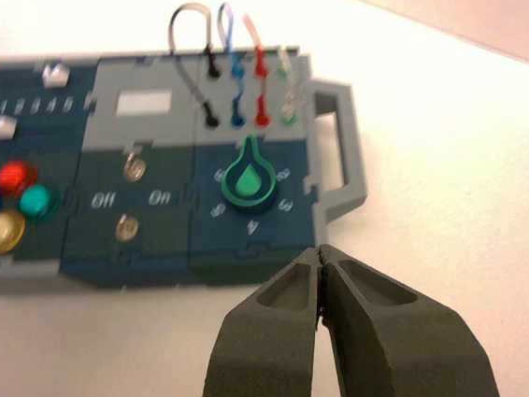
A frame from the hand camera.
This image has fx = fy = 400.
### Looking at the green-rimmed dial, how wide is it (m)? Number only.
0.042

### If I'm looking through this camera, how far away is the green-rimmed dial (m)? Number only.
0.311

